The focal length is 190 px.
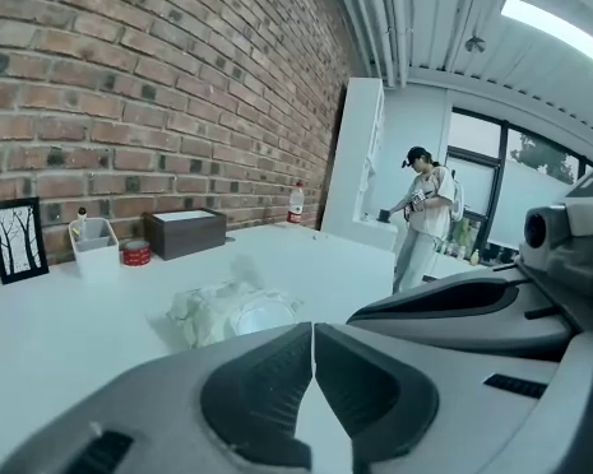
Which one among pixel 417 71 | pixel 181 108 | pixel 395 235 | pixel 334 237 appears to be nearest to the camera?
pixel 181 108

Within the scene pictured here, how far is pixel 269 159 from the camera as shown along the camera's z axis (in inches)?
33.37

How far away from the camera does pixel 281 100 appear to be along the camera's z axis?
0.77 metres

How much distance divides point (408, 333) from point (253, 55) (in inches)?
34.82

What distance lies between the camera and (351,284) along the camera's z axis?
0.48 metres

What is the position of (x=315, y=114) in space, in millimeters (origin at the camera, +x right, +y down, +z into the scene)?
(110, -769, 1069)

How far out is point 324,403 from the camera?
18.3cm

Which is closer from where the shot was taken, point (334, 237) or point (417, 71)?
point (334, 237)

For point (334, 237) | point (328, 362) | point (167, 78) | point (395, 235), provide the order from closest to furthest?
point (328, 362) < point (167, 78) < point (334, 237) < point (395, 235)

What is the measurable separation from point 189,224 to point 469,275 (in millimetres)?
525

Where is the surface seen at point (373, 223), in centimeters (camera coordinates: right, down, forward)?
(64.0, -11.1, 153.3)

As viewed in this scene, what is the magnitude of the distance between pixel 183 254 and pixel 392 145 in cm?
255.9

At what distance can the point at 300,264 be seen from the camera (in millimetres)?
559

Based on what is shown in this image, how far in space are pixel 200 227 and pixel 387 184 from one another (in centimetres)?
234.5

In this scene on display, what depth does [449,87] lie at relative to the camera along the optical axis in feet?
5.35

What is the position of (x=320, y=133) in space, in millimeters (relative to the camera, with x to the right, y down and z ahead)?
(159, -714, 1211)

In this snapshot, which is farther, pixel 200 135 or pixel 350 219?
pixel 350 219

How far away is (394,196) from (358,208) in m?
1.07

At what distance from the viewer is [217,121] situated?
551 millimetres

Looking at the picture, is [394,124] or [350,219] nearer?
[350,219]

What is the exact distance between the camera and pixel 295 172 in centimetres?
107.6

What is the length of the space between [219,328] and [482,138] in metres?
3.38

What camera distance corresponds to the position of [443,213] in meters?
1.21
